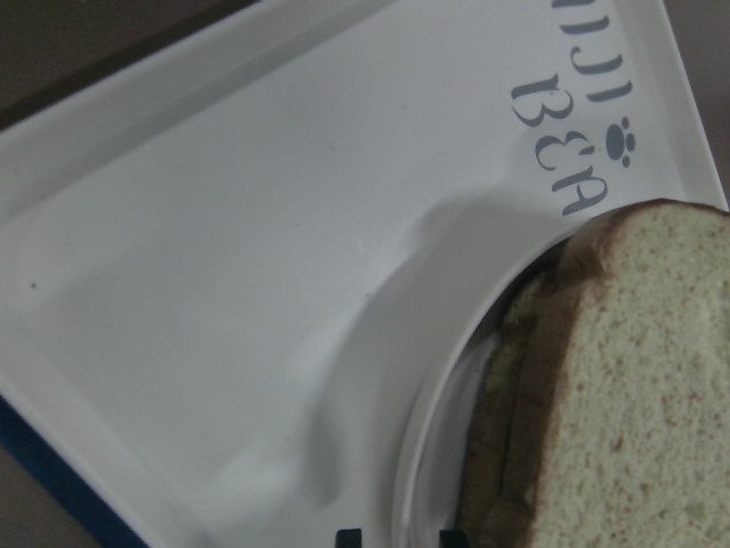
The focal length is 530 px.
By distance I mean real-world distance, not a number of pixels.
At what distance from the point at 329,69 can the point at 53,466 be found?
0.436 feet

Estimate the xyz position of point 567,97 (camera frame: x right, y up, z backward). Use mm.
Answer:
(80, 71, -211)

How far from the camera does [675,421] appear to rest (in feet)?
0.532

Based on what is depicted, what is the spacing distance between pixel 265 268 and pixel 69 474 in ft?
0.240

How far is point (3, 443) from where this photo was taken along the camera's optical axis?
12.7 cm

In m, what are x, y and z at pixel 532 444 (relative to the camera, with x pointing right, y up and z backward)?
(0.047, -0.047, -0.150)

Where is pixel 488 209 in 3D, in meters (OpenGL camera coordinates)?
(0.045, 0.025, -0.195)

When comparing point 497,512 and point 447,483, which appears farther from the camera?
point 447,483

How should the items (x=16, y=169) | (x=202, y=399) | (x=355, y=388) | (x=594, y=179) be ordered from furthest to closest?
(x=594, y=179) → (x=355, y=388) → (x=202, y=399) → (x=16, y=169)

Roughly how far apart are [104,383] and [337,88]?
0.107 m

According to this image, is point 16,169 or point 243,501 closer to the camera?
point 16,169

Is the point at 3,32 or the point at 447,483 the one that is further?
the point at 447,483

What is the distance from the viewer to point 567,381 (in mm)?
149

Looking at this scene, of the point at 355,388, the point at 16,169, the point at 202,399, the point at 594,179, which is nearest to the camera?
the point at 16,169

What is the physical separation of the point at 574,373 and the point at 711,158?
16.2 cm

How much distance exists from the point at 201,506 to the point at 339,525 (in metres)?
0.047

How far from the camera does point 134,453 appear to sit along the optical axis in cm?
14.0

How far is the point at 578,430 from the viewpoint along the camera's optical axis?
5.91 inches

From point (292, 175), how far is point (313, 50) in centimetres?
3.8

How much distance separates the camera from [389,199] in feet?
0.573

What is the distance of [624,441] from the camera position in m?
0.156

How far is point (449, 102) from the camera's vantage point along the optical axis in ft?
0.603

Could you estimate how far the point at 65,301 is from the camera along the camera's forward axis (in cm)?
13.1
